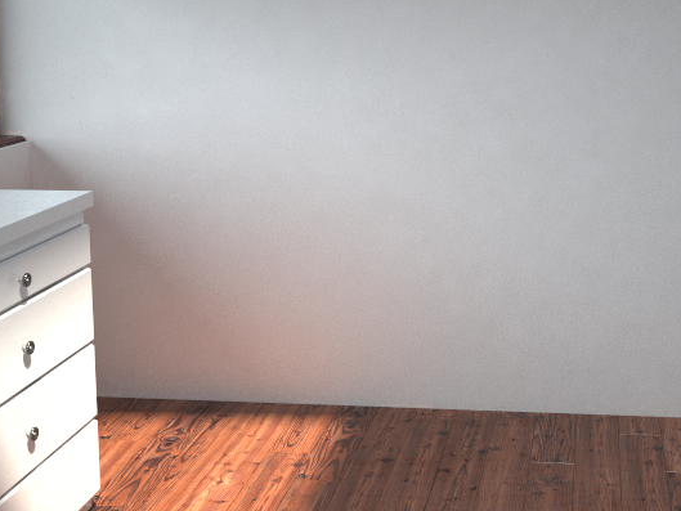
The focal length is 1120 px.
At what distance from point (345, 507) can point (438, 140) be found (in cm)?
119

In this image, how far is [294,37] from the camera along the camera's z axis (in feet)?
12.2

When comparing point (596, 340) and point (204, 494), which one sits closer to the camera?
point (204, 494)

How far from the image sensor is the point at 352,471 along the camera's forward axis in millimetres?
3445

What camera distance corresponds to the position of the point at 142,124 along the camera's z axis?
3.90m

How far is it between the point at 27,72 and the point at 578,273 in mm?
1995

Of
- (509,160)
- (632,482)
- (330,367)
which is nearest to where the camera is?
(632,482)

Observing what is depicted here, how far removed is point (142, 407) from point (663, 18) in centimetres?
219

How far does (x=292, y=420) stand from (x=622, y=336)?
1.12 meters

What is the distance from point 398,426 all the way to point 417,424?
0.06 metres

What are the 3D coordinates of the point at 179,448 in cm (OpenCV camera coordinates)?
(-49, 59, 368)

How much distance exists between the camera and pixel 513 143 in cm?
362

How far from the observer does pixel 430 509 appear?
10.5 feet

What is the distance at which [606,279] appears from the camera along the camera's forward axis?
3.66m

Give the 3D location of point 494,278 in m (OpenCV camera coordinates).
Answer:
(0.51, 0.08, 3.75)

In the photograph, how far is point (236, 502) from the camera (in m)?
3.29

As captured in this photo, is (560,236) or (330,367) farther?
(330,367)

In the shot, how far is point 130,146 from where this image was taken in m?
3.92

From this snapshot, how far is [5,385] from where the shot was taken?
2747mm

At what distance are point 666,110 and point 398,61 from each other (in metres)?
0.89

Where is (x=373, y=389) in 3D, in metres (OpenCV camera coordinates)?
(0.12, 0.45, 3.93)

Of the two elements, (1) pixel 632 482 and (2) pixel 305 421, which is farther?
(2) pixel 305 421

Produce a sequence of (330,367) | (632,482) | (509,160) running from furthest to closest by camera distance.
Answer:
(330,367) → (509,160) → (632,482)
